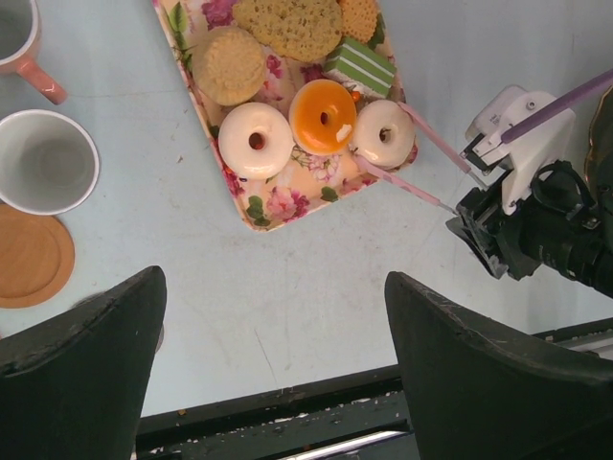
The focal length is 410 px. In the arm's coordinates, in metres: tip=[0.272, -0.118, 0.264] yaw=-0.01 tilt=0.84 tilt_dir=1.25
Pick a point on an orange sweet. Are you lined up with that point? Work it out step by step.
Orange sweet: pixel (322, 107)
Spot straight below the gripper: (186, 224)
Error right in the picture ≈ 0.121 m
Error up in the picture ≈ 0.108 m
Picture right, in the arm's axes = (cos(yaw), sin(yaw)) = (cos(-0.01), sin(-0.01)) = (1.000, -0.010)
Picture up, in the arm's axes = (-sin(yaw), cos(yaw)) = (0.010, 1.000)
Move = error right * picture right + error up * picture up = 0.121 * (1.000, -0.010) + 0.108 * (0.010, 1.000) = (0.122, 0.107) m
Goal = tip + move = (0.272, -0.118) + (0.122, 0.107) = (0.394, -0.011) m
Length of the move = sqrt(0.122^2 + 0.107^2) = 0.162 m
Lined up (within 0.02 m)? 0.162 >= 0.02, so no
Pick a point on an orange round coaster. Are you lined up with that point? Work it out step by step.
Orange round coaster: pixel (11, 253)
Spot straight below the gripper: (186, 224)
Error right in the picture ≈ -0.144 m
Error up in the picture ≈ -0.020 m
Picture right, in the arm's axes = (cos(yaw), sin(yaw)) = (cos(-0.01), sin(-0.01)) = (1.000, -0.010)
Picture up, in the arm's axes = (-sin(yaw), cos(yaw)) = (0.010, 1.000)
Move = error right * picture right + error up * picture up = -0.144 * (1.000, -0.010) + (-0.020) * (0.010, 1.000) = (-0.144, -0.019) m
Goal = tip + move = (0.272, -0.118) + (-0.144, -0.019) = (0.128, -0.137) m
Length of the move = sqrt((-0.144)^2 + (-0.019)^2) = 0.145 m
Lined up (within 0.02 m)? 0.145 >= 0.02, so no
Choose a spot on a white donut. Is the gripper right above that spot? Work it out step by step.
White donut: pixel (254, 119)
Spot straight below the gripper: (186, 224)
Error right in the picture ≈ 0.057 m
Error up in the picture ≈ 0.095 m
Picture right, in the arm's axes = (cos(yaw), sin(yaw)) = (cos(-0.01), sin(-0.01)) = (1.000, -0.010)
Picture up, in the arm's axes = (-sin(yaw), cos(yaw)) = (0.010, 1.000)
Move = error right * picture right + error up * picture up = 0.057 * (1.000, -0.010) + 0.095 * (0.010, 1.000) = (0.058, 0.094) m
Goal = tip + move = (0.272, -0.118) + (0.058, 0.094) = (0.330, -0.024) m
Length of the move = sqrt(0.058^2 + 0.094^2) = 0.110 m
Lined up (within 0.02 m)? 0.110 >= 0.02, so no
